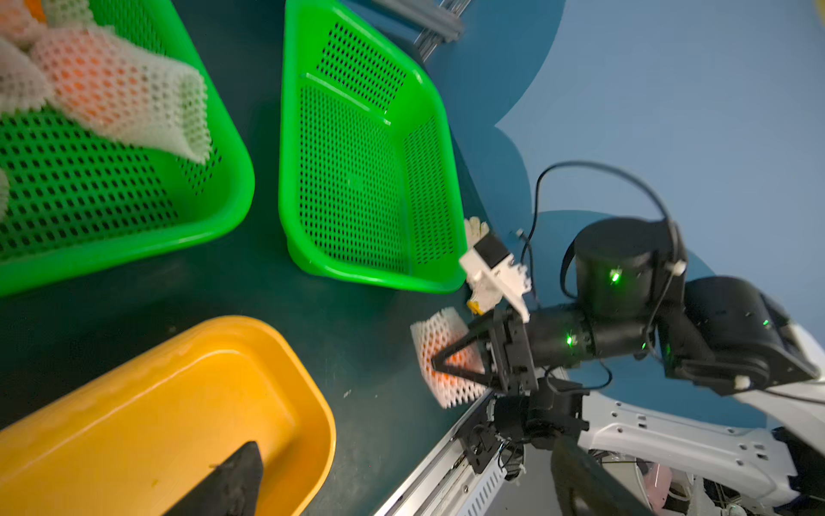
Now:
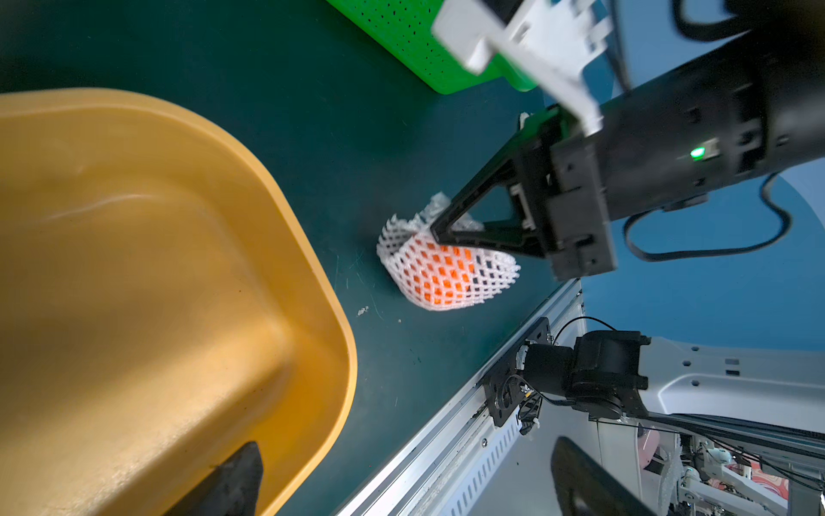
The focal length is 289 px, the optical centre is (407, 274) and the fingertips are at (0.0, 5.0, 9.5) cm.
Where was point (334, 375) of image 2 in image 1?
[324, 438]
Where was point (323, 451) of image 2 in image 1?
[316, 488]
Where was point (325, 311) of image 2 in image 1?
[312, 399]
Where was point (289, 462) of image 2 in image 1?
[299, 495]
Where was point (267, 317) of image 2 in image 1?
[282, 409]
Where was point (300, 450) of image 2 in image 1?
[305, 487]
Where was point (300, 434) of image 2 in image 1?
[305, 479]
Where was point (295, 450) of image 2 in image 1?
[302, 488]
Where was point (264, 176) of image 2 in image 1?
[277, 337]
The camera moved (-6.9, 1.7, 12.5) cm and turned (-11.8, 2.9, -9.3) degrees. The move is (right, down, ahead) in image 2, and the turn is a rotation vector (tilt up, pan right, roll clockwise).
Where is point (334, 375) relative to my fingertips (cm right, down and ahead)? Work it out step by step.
Match in image 1: (324, 438)
Lens distortion: small
Corrected for the turn = (324, 438) rotated by (11.8, -2.9, 9.3) degrees = (296, 354)
Parallax in x = 296 − 334 = -38 px
Pixels from centre = 296 − 407 = -111 px
Depth = (focal length × move right − pixels from centre × move ahead) ÷ parallax = (289 × (-6.9) − (-111) × 12.5) ÷ (-38) = (-1994.1 − (-1387.5)) ÷ (-38) = -606.6 ÷ (-38) = 16.0 cm
Right of the camera ≈ -4.1 cm
Down from the camera ≈ 5.2 cm
From the fingertips = (right, down, depth) − fingertips = (-4.1, 5.2, 16.0) − (0.0, 5.0, 9.5) = (-4.1, 0.2, 6.5) cm
Would closing now pinch that exact spot? no
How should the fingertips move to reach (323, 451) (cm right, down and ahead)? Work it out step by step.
Match in image 1: (316, 488)
Lens distortion: small, but non-square pixels can throw off triangulation
Estimated depth ≈ 14.7 cm
Right of the camera ≈ -4.3 cm
Down from the camera ≈ 8.4 cm
From the fingertips = (right, down, depth) − fingertips = (-4.3, 8.4, 14.7) − (0.0, 5.0, 9.5) = (-4.3, 3.4, 5.2) cm
Would closing now pinch that exact spot? no
